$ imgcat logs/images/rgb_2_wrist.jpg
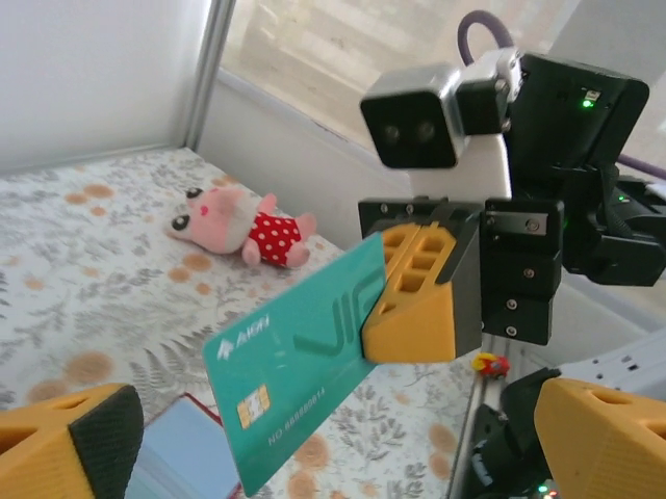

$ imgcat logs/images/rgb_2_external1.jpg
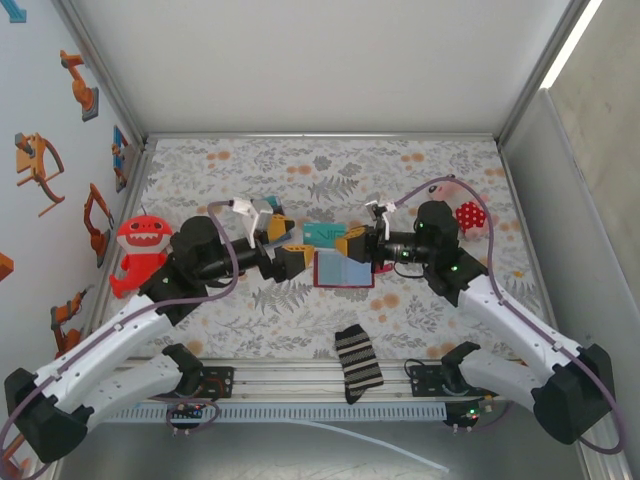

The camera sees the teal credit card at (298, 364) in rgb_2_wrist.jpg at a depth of 12.7 cm.
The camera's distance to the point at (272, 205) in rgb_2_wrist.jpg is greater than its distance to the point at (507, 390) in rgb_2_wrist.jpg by 22.1 cm.
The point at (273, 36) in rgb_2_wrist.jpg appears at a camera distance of 80.5 cm.
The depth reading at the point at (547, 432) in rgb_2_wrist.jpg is 8.9 cm.
